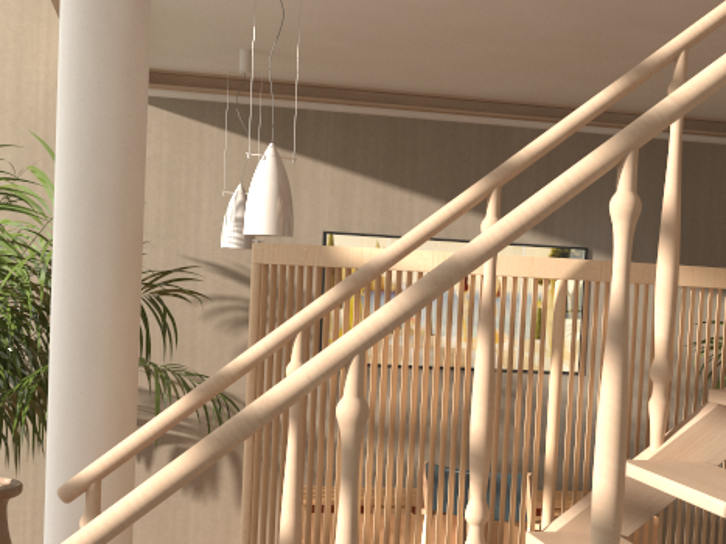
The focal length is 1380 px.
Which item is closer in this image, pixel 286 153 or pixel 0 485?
pixel 0 485

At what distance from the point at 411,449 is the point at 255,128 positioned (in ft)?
11.7

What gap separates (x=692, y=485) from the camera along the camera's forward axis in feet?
8.84

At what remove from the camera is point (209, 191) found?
6577mm

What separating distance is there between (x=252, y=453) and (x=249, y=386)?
17 centimetres

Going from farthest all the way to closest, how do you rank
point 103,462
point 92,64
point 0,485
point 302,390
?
1. point 0,485
2. point 92,64
3. point 103,462
4. point 302,390

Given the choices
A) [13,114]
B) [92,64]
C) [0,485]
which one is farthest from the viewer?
[13,114]

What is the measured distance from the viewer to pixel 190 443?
6557mm

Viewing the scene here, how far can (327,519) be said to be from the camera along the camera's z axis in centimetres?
332

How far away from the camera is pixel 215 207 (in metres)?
6.58

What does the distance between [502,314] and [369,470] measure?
0.49 m

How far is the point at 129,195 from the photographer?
3244 millimetres

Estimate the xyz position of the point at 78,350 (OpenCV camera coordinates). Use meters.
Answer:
(-0.64, 0.18, 3.20)

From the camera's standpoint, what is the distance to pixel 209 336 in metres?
6.57

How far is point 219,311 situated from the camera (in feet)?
21.6

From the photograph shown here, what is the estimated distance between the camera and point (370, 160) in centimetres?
668

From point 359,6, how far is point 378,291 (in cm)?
168

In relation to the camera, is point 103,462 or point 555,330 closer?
point 103,462

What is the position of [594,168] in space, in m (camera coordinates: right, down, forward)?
(0.36, -0.16, 2.15)

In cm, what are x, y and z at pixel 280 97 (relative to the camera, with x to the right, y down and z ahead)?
(-37, -80, 650)

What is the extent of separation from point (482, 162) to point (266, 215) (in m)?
2.99

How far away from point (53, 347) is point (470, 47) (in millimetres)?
2564

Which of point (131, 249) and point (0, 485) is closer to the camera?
point (131, 249)
